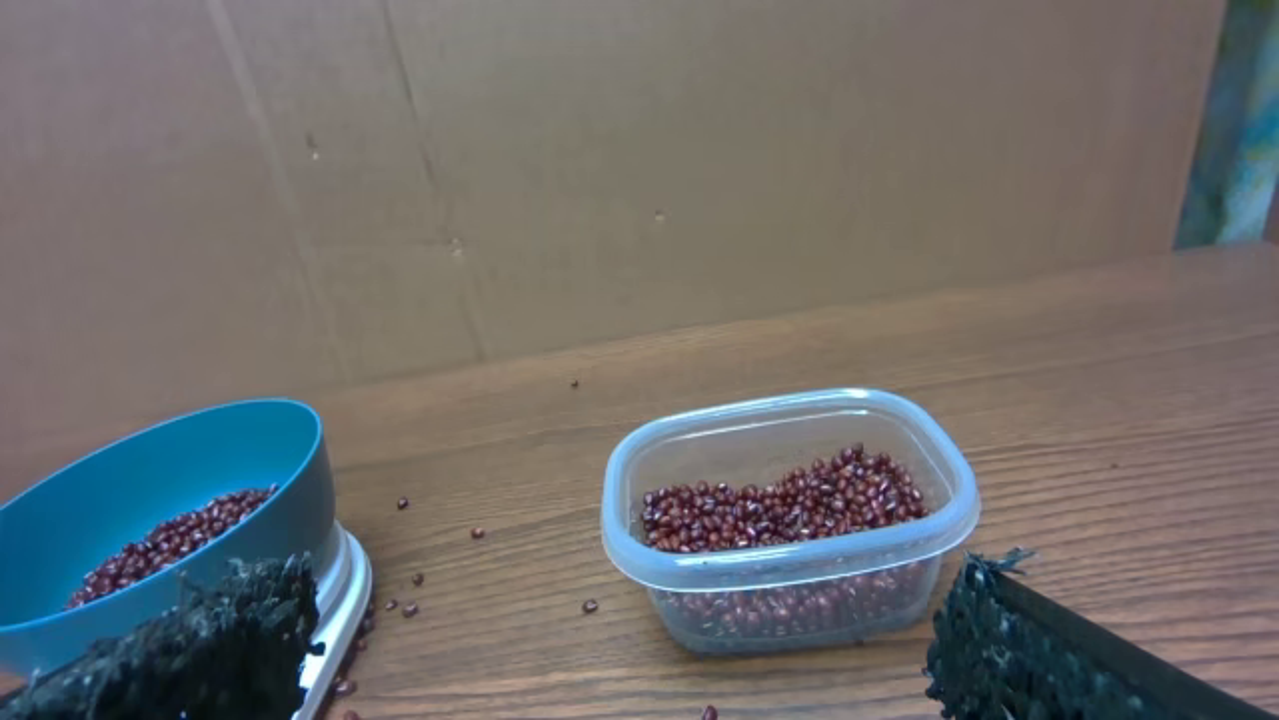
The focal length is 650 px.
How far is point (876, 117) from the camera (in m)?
0.555
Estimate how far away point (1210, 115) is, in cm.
55.5
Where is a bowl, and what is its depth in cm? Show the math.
Position in the image: (860, 577)
Edges: (605, 546), (978, 497)
Size in the image = √((978 - 605)² + (546 - 497)²) = 376 px
Physical size ≈ 15.2 cm
Depth = focal length × physical size / size in the image = 650 × 15.2 / 376 = 26.3 cm
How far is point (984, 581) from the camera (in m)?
0.086
